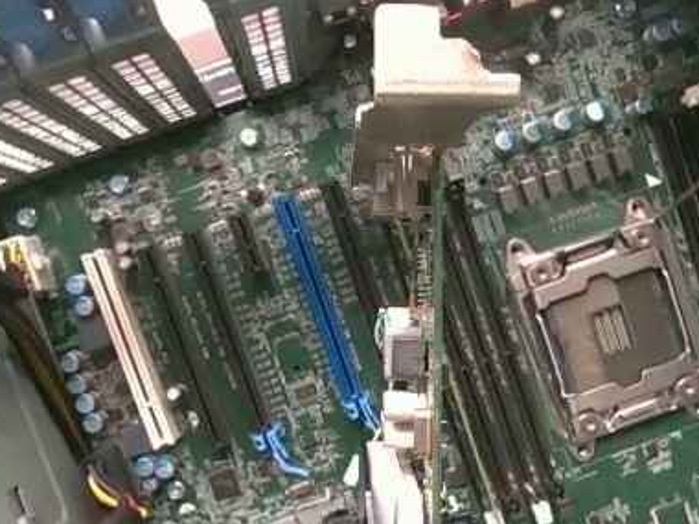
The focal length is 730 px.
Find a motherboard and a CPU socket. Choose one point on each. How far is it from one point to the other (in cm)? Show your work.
Motherboard: pixel (622, 456), depth ≈ 32.1 cm
CPU socket: pixel (609, 324), depth ≈ 31.6 cm
Offset across the image ≈ 5.9 cm
Depth offset = 32.1 − 31.6 = 0.5 cm
Total distance = √(offset across the image² + depth offset²) = √(5.9² + 0.5²) = 5.9 cm
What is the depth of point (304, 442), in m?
0.314
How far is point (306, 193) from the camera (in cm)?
30.7
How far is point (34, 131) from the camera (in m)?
0.245
